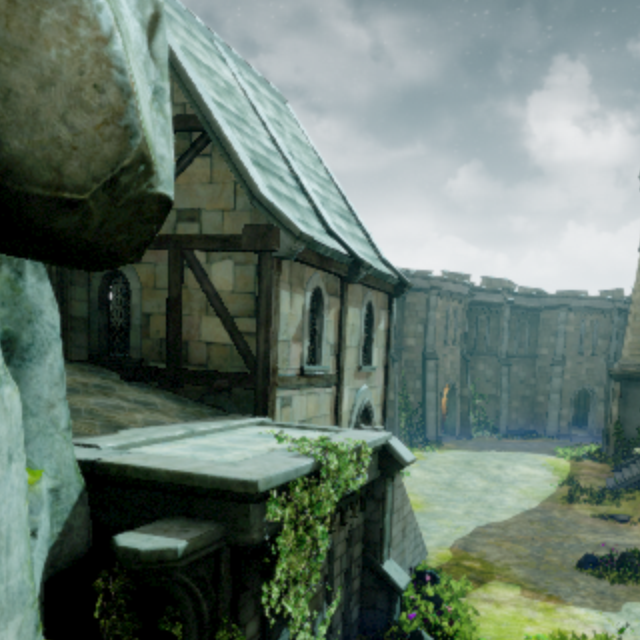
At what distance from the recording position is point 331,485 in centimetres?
867

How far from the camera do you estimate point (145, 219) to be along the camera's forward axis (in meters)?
3.97

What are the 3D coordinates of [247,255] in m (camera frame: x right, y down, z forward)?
(-1.42, -1.20, 13.83)

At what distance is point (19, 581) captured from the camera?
2.92 m

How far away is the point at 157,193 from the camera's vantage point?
387 cm

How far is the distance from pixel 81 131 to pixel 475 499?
22.2m

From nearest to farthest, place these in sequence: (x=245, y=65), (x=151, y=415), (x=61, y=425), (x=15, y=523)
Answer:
(x=15, y=523), (x=61, y=425), (x=151, y=415), (x=245, y=65)

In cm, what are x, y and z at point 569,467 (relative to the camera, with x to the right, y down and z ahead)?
(1208, 716, 2909)

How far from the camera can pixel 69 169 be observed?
3309mm

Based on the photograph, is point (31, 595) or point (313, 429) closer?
point (31, 595)

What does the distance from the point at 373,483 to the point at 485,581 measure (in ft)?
16.2

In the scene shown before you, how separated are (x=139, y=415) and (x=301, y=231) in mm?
4690

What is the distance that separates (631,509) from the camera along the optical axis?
21.6 metres

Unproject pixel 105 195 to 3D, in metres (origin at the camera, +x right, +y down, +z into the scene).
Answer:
(-1.05, -0.58, 3.50)

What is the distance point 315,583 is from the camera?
9070 mm

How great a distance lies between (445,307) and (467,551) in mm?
25722

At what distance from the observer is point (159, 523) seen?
731 cm

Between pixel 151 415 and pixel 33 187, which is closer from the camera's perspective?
pixel 33 187

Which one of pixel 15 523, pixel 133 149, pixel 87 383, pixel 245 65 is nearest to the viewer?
pixel 15 523

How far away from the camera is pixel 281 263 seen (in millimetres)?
13697

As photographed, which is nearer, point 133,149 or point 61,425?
point 133,149

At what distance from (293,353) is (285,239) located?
8.60 ft

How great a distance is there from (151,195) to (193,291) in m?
10.6
